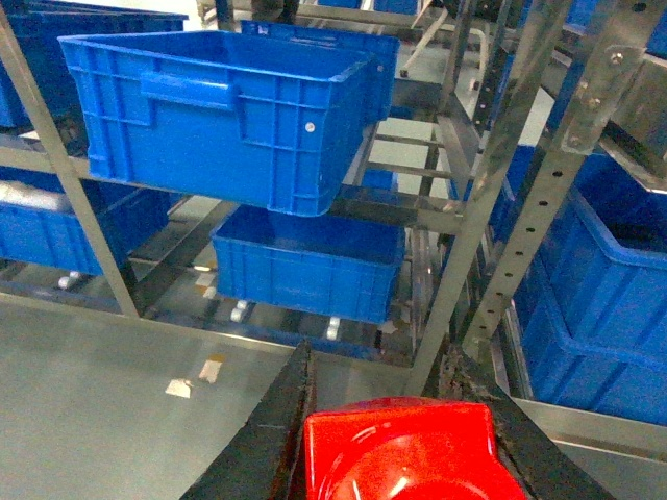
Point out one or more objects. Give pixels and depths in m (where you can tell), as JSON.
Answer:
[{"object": "red block", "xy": [401, 453], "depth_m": 0.063}, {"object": "grey floor", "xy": [125, 375]}]

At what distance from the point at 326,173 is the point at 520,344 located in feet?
1.92

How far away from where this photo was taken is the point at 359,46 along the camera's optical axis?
84.0 centimetres

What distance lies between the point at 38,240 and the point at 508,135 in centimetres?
105.6

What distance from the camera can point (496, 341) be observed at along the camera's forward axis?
0.84 meters

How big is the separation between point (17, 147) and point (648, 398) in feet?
3.65

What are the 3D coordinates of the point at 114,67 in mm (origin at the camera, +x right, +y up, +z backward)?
(-249, 214, -456)

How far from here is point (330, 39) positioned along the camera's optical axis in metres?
0.84

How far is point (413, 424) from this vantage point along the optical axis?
6.7 centimetres

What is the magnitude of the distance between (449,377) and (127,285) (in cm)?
91.7

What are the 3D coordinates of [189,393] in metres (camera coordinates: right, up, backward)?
(-0.401, -0.353, -1.105)

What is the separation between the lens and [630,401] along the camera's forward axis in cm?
70.4

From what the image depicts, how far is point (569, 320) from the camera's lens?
664 millimetres

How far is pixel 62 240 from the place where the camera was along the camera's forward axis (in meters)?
0.98

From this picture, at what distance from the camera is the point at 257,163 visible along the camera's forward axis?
48.8 centimetres

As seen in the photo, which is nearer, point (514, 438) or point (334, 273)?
point (514, 438)

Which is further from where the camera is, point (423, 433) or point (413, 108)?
point (413, 108)

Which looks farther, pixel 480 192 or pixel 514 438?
pixel 480 192
